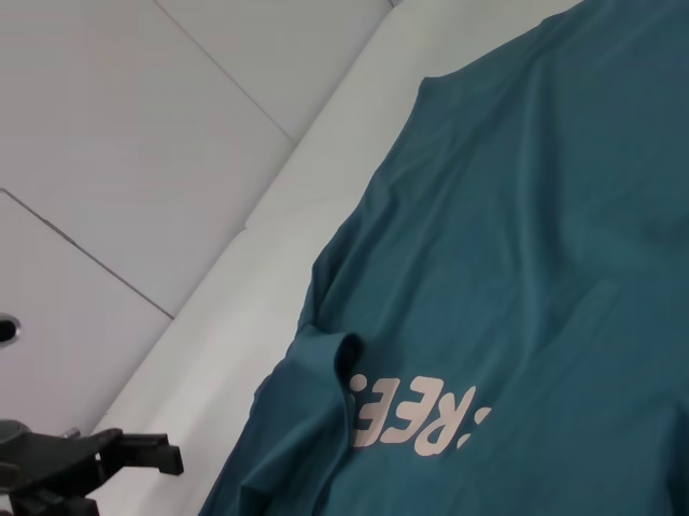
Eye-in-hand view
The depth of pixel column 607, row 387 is 32.3 centimeters.
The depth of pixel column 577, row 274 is 39.8 centimeters.
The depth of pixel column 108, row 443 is 54.0 centimeters.
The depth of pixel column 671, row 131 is 42.7 centimeters.
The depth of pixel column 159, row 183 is 101.1 centimeters.
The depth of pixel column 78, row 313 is 92.6 centimeters.
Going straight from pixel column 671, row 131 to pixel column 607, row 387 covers 19.7 centimeters.
